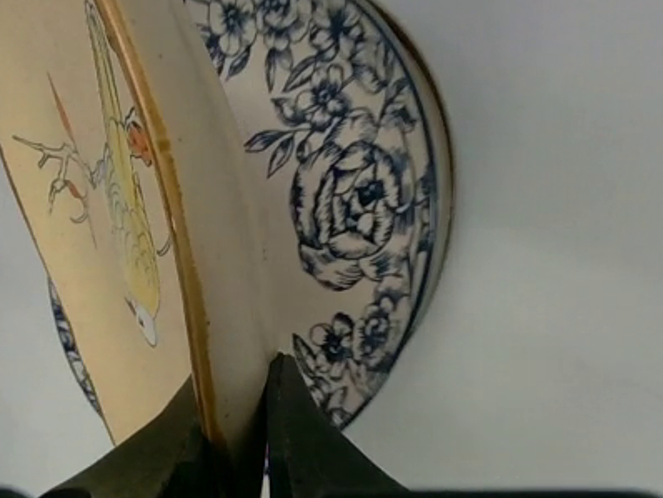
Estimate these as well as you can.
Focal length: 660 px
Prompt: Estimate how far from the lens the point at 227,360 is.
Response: approx. 0.108 m

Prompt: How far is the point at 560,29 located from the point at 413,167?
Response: approx. 0.088 m

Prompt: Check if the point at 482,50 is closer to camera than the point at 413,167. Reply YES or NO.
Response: NO

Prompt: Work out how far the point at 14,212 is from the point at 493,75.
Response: approx. 0.320 m

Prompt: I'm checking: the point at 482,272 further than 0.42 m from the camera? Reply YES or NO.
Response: NO

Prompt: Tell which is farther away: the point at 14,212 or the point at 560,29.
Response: the point at 14,212

